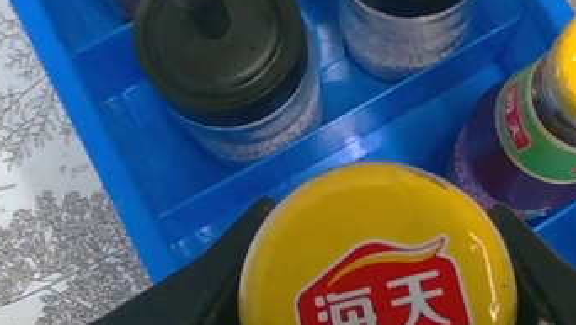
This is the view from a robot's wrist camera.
camera-to-spot at pixel <519, 317> distance:
0.101 meters.
depth to the spot at pixel <154, 224>:
0.285 meters.
line length the spot at pixel <154, 224> to the spot at pixel <494, 248>:
0.205 meters.
